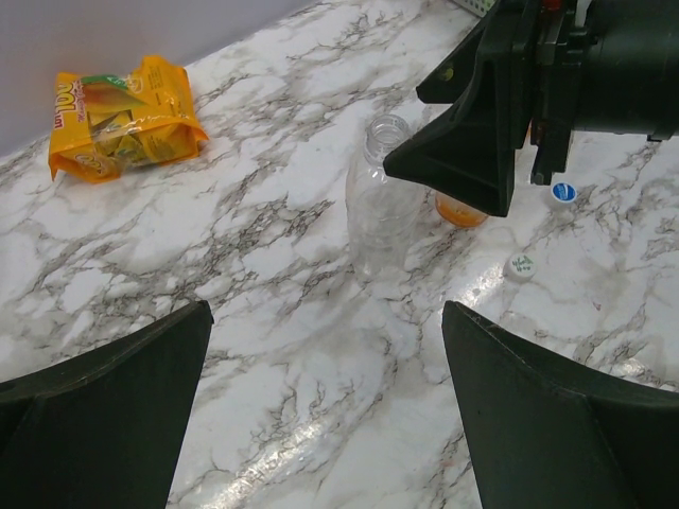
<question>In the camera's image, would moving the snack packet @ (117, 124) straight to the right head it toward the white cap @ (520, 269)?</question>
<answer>yes</answer>
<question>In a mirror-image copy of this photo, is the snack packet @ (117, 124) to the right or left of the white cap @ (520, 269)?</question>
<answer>right</answer>
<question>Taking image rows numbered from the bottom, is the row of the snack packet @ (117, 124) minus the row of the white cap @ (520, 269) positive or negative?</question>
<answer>positive</answer>
